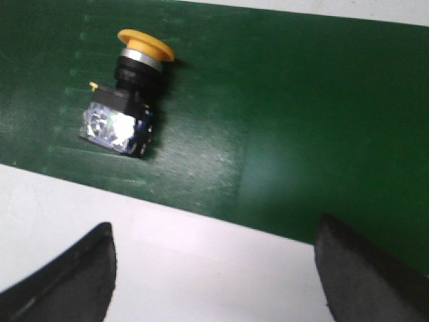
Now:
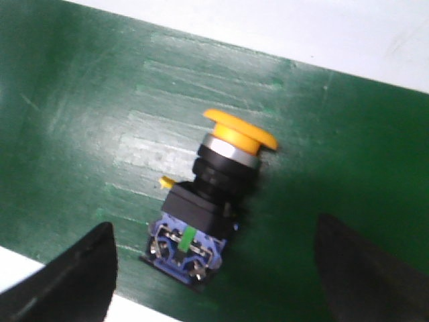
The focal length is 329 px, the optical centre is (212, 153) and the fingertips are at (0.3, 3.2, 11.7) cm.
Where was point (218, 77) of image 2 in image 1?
[136, 20]
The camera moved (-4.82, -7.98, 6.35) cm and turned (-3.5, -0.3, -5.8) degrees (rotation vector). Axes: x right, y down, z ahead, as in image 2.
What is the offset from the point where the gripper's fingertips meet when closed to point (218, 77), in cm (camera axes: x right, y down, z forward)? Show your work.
Match in image 1: (136, 20)
Lens distortion: small
With the camera's turn undone = (136, 20) rotated by (3.5, 0.3, 5.8) degrees = (151, -11)
Disparity in y = -11 − 77 = -88 px
Pixels from centre = -11 − 153 = -164 px
Depth = (focal length × move down − pixels from centre × move ahead) / disparity = (329 × (-7.98) − (-164) × 6.35) / (-88) = (-2625.42 − (-1041.4)) / (-88) = -1584.02 / (-88) = 18.0 cm
Right of the camera = (x − centre x) × depth / focal length = (218 − 212) × 18.0 / 329 = 0.3 cm
Down from the camera = (y − centre y) × depth / focal length = (77 − 153) × 18.0 / 329 = -4.2 cm
Offset = (right, down, depth) − fingertips = (0.3, -4.2, 18.0) − (0.3, 3.2, 11.7) = (0.0, -7.4, 6.3) cm
Between the fingers? no
